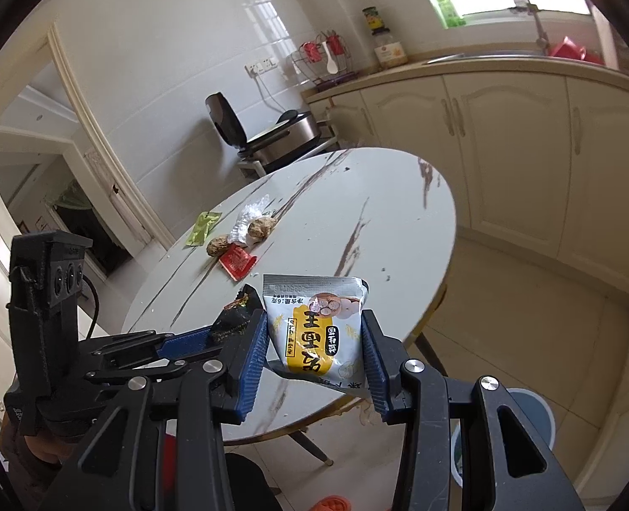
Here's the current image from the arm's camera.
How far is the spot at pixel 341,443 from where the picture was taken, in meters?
0.637
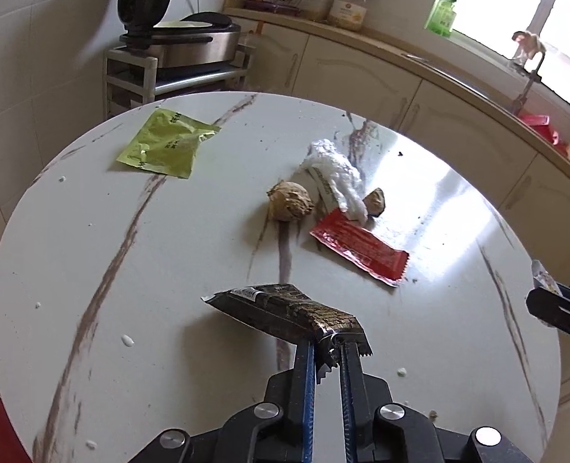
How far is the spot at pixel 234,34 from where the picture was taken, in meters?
0.843
